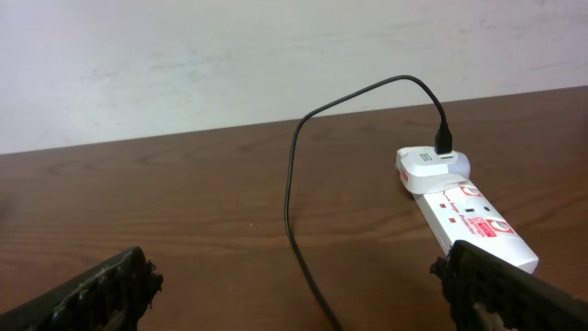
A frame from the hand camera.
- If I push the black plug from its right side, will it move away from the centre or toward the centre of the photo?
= toward the centre
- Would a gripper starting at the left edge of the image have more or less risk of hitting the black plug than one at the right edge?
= less
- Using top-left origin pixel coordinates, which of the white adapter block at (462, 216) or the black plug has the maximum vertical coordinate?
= the white adapter block
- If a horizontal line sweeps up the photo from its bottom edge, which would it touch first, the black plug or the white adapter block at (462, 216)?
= the white adapter block
